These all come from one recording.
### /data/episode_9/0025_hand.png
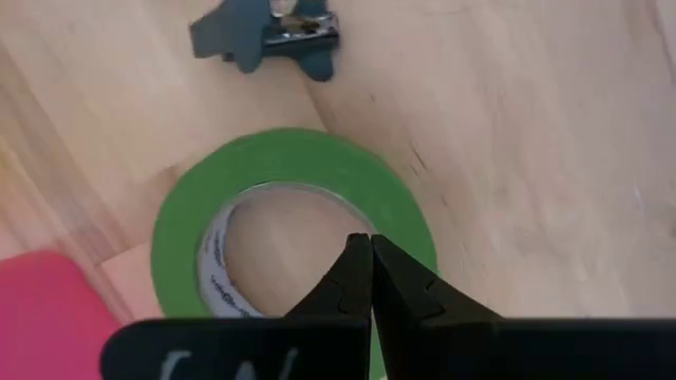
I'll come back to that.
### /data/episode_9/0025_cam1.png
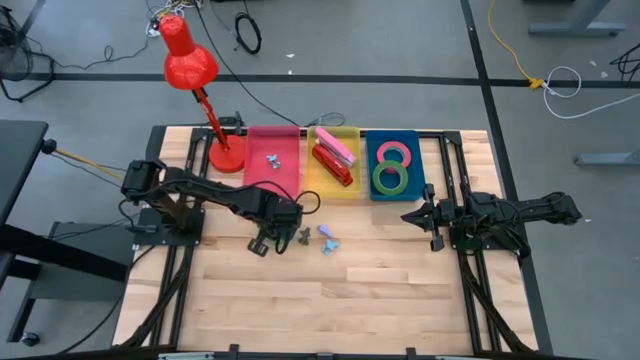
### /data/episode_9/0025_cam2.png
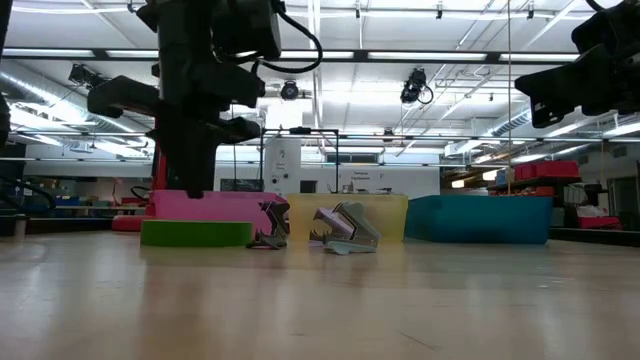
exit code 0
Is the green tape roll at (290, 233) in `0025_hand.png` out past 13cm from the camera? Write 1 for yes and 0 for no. 1
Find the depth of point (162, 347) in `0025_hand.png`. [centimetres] 3.4
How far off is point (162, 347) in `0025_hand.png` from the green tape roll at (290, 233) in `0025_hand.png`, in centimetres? 12.9
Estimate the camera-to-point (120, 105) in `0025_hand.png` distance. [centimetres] 15.4
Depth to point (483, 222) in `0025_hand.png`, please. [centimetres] 15.7
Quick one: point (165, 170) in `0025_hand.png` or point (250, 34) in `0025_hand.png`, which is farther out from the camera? point (165, 170) in `0025_hand.png`
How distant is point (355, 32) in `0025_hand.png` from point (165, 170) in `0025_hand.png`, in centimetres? 10.6
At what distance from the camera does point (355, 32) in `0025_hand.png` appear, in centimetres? 14.2
